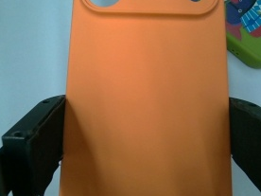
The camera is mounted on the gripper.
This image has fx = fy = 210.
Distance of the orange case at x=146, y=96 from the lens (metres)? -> It's 0.081m away.
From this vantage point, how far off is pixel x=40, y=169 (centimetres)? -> The camera is 6.2cm from pixel x=40, y=169.
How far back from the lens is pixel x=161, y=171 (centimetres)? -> About 7.8cm.
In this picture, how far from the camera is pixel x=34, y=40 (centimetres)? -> Looks like 17.4cm.
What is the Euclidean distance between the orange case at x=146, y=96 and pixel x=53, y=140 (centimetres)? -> I'd say 3.8cm.
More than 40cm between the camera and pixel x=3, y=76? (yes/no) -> no
